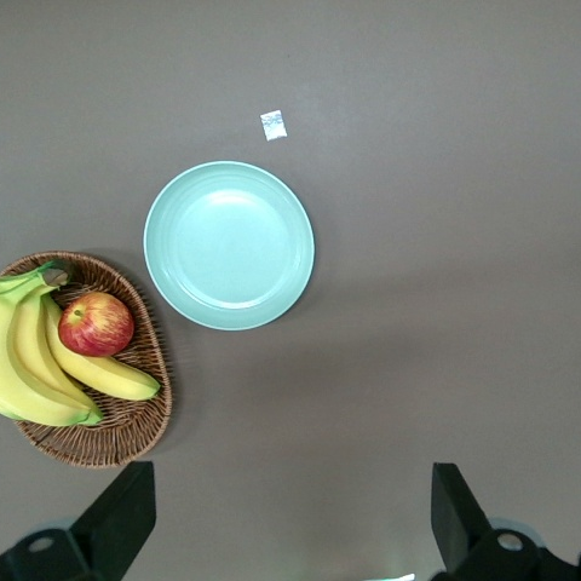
(1) To end up at the apple near 96,327, should the plate near 228,235 be nudged left or right?
Solution: Left.
(2) in the picture, is the apple near 96,327 down or up relative to the plate near 228,235?
Solution: Down.
